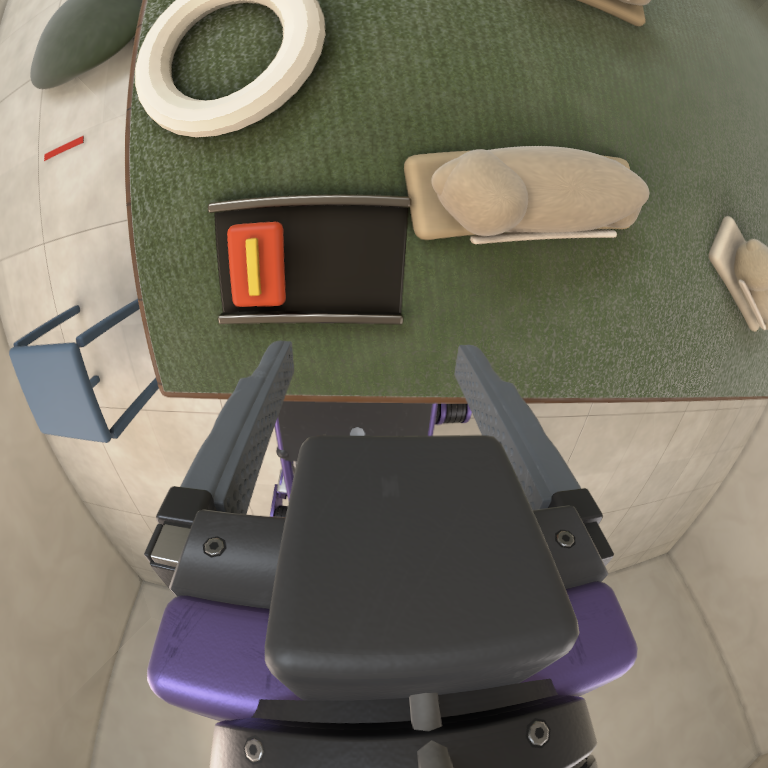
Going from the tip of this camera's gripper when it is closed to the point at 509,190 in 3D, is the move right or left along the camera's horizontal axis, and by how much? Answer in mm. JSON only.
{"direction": "right", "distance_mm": 107}

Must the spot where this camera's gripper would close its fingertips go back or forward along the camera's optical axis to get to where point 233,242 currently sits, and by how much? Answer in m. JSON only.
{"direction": "forward", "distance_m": 0.139}

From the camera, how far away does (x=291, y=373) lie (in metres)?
0.159

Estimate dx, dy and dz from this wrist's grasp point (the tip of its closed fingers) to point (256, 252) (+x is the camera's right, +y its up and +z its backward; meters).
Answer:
(-0.123, 0.118, -0.142)

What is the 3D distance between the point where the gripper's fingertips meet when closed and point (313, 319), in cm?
23.1

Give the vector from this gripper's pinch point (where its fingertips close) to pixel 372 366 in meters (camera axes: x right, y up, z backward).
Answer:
(-0.010, 0.009, -0.264)

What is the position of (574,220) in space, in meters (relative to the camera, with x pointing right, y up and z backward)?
(0.185, 0.158, -0.273)

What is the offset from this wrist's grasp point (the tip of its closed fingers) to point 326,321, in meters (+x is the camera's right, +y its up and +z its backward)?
(-0.061, 0.057, -0.212)

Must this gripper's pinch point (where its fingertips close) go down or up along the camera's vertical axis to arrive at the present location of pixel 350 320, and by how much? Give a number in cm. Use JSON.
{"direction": "up", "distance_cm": 5.8}

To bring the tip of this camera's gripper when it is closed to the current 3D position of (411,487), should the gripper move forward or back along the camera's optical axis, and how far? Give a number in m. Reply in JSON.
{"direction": "back", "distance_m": 0.126}

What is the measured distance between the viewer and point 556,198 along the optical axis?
256mm

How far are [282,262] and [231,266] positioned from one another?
55mm

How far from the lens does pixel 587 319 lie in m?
0.410

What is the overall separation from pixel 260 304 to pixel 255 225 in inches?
3.32

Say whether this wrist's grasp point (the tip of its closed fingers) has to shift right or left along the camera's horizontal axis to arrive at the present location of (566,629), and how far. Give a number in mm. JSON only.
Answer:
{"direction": "right", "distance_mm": 22}

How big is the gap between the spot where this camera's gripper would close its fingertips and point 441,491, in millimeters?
130

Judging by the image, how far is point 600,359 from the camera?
443mm

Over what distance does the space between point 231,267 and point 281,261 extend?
2.15 inches

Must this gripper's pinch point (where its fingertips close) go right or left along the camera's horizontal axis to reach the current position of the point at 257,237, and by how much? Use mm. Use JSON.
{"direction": "left", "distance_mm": 122}

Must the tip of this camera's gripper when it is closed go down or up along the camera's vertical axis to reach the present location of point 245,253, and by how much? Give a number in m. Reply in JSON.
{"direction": "up", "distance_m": 0.120}
